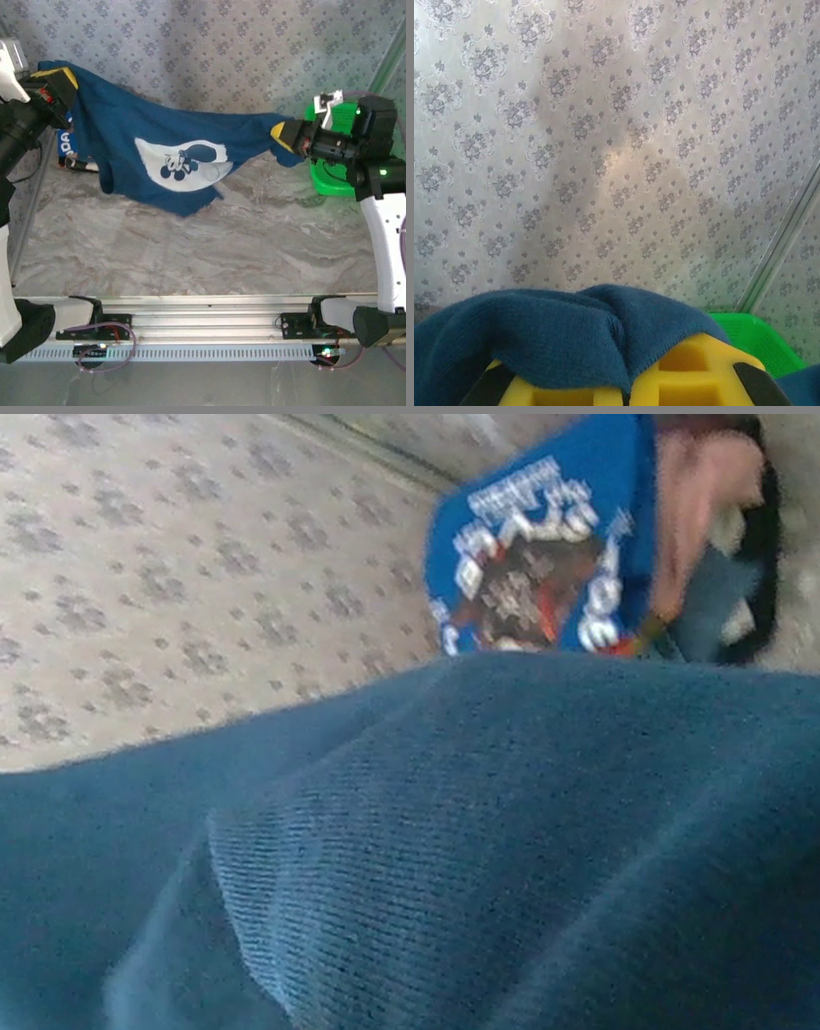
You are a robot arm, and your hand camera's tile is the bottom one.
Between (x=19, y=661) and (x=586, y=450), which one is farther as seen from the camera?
(x=19, y=661)

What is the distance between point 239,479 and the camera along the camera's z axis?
0.854m

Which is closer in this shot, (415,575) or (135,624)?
(135,624)

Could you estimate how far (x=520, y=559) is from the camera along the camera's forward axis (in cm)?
67.8

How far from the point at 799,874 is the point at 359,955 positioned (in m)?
0.041

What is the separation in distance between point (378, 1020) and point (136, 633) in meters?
0.790

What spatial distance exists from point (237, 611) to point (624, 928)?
819 millimetres

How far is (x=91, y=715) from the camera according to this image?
0.779 meters

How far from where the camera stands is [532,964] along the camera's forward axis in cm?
6.7

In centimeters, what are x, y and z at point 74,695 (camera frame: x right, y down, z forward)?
(-33.5, -2.6, 77.3)

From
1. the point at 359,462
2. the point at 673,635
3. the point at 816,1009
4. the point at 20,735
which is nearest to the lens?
the point at 816,1009

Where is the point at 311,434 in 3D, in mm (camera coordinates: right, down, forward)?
(-110, -319, 885)

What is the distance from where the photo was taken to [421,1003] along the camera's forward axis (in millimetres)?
70

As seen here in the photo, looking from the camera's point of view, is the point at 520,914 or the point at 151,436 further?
the point at 151,436

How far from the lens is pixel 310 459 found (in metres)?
0.888

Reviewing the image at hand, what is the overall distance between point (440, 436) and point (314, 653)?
27.7 centimetres

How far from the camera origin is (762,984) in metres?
0.065

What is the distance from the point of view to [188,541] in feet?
2.717

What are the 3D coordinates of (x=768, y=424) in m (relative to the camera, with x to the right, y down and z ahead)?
(0.313, -0.259, 0.701)

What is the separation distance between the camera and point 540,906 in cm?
7.2

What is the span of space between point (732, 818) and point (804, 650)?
0.591m

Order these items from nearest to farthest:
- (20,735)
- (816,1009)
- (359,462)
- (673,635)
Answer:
(816,1009), (673,635), (20,735), (359,462)

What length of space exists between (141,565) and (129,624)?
0.062m
